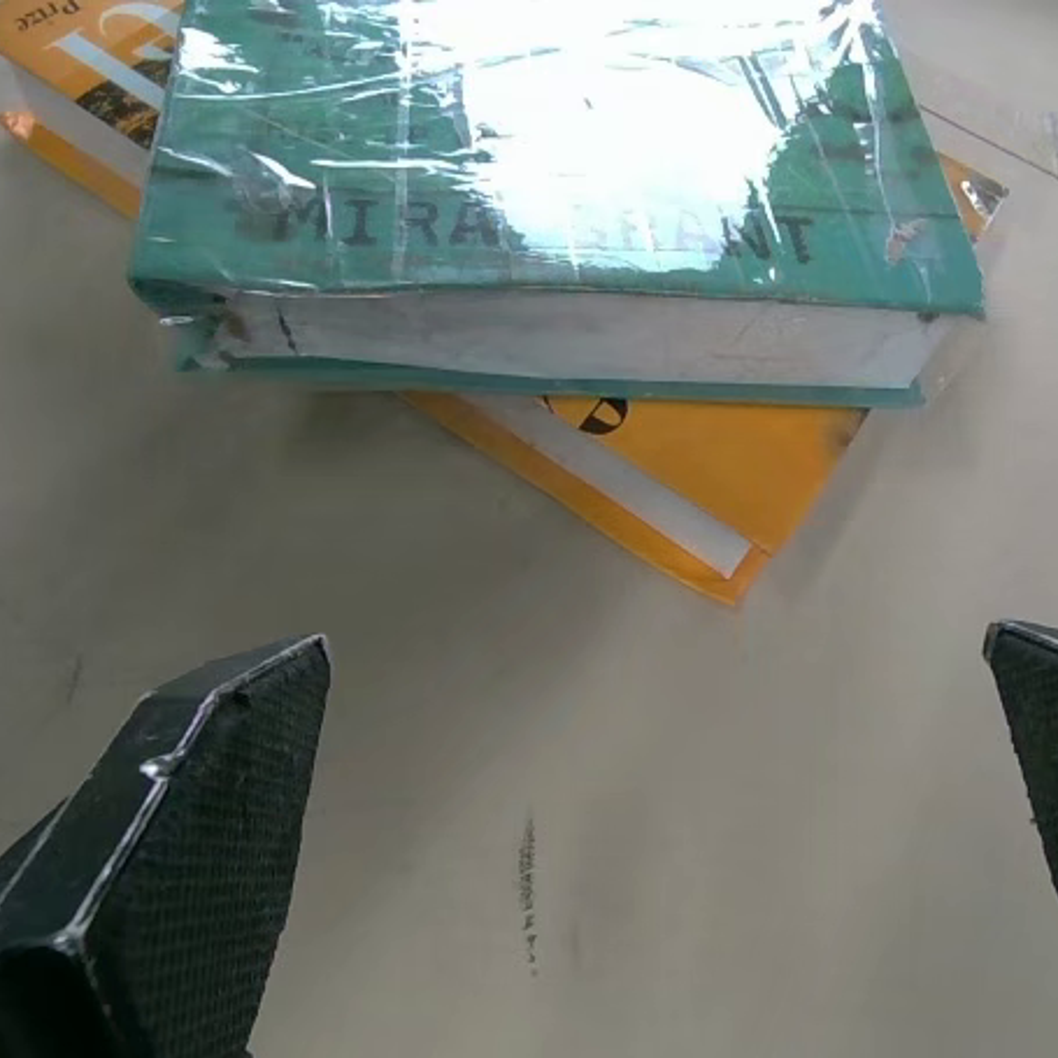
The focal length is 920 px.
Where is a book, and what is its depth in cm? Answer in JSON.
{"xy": [542, 166], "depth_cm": 19.1}
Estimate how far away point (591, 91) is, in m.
0.206
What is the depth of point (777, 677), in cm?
19.6
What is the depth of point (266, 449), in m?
0.208
